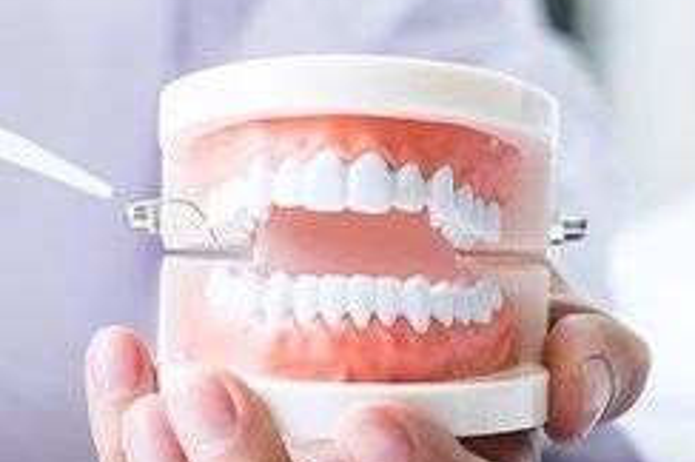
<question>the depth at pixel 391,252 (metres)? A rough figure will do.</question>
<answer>0.47</answer>
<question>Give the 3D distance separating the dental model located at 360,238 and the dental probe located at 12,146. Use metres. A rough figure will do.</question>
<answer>0.07</answer>
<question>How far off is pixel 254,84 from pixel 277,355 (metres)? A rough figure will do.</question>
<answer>0.05</answer>
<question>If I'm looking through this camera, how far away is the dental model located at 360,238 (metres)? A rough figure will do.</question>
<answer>0.48</answer>
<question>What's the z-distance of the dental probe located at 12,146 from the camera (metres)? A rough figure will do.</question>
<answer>0.48</answer>
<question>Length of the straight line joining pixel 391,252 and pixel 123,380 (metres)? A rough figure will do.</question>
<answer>0.06</answer>
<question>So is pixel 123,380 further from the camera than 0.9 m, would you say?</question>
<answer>no</answer>
